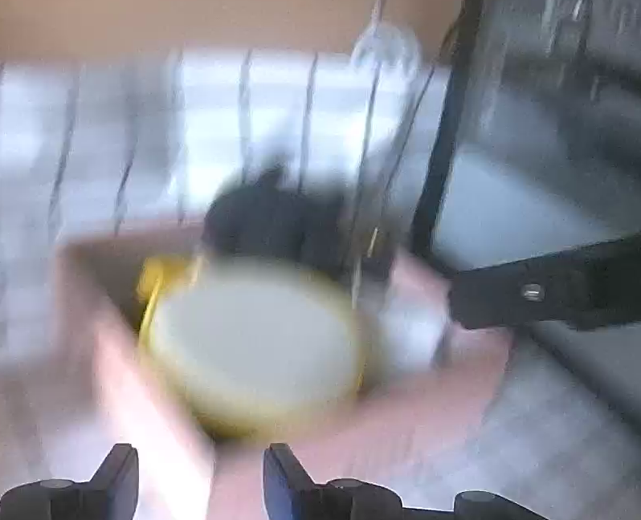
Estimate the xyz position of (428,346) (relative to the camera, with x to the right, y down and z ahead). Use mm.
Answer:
(67, 52, 366)

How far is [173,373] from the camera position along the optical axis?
0.852 feet

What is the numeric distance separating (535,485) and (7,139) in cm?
36.2

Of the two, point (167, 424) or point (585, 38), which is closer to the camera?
point (167, 424)

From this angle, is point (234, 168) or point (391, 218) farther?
point (391, 218)

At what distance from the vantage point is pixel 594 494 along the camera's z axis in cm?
31.4

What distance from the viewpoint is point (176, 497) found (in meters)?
0.245

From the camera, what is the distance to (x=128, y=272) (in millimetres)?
354

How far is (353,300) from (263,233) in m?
0.070

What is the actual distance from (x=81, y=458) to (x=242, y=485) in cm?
10.4

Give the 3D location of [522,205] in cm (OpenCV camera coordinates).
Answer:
(14.6, -4.0, 41.4)

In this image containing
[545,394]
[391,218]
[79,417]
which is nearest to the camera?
[79,417]

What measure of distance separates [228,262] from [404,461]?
0.150 meters

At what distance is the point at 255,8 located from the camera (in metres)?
0.396

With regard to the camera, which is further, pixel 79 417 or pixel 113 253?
pixel 113 253

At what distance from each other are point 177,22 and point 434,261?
0.268 m

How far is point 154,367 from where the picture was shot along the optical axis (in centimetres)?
25.8

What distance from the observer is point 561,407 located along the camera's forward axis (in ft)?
1.259

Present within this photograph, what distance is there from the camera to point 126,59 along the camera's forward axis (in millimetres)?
357

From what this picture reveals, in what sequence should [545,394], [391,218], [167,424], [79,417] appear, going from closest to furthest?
1. [167,424]
2. [79,417]
3. [545,394]
4. [391,218]

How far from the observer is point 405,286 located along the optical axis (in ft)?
1.258

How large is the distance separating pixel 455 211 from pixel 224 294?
22.6 cm

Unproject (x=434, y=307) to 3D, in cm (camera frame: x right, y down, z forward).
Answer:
(7.1, 2.8, 36.7)
